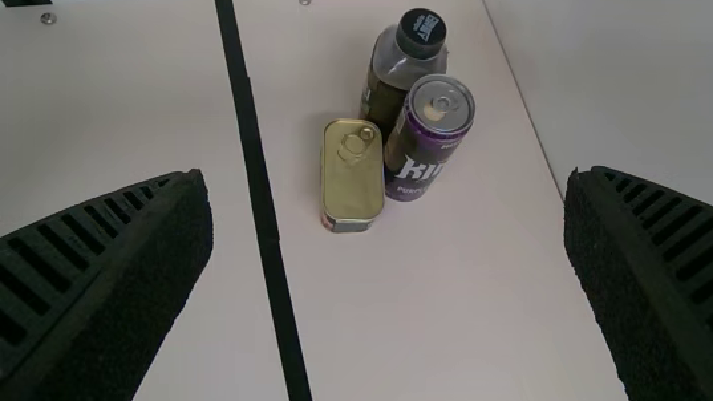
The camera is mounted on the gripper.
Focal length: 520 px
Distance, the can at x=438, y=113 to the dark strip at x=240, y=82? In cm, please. About 24.6 cm.
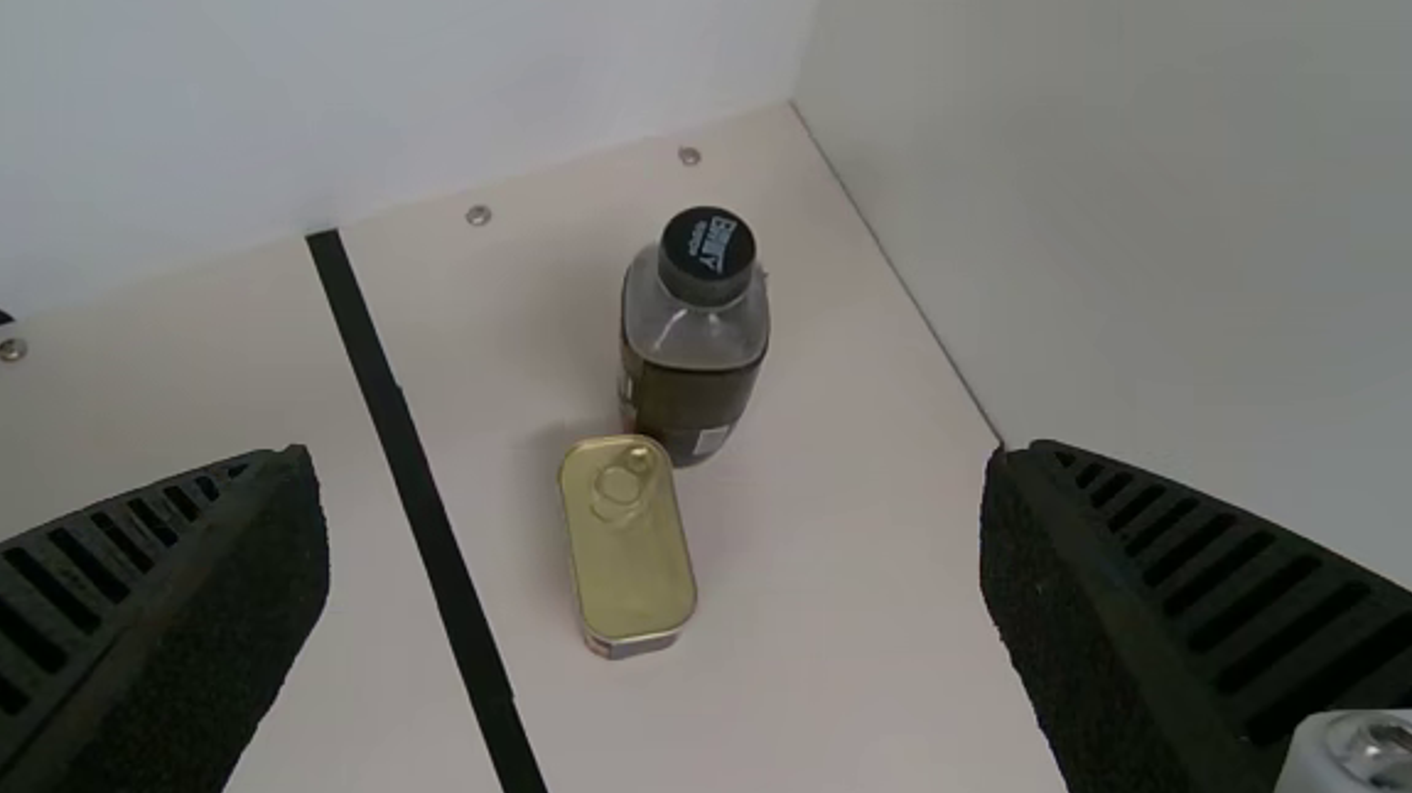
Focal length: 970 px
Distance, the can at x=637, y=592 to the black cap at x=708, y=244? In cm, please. About 16.4 cm.
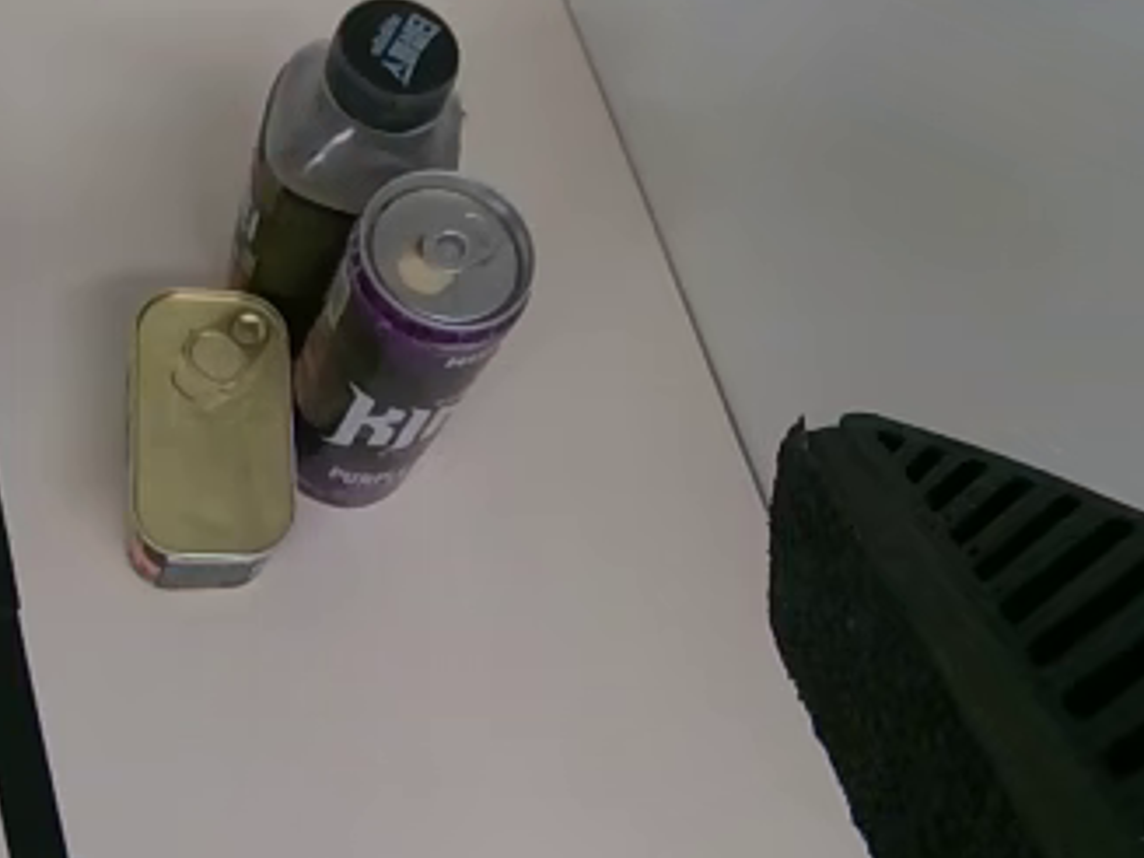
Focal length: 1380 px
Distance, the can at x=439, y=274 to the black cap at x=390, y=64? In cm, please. About 6.7 cm.
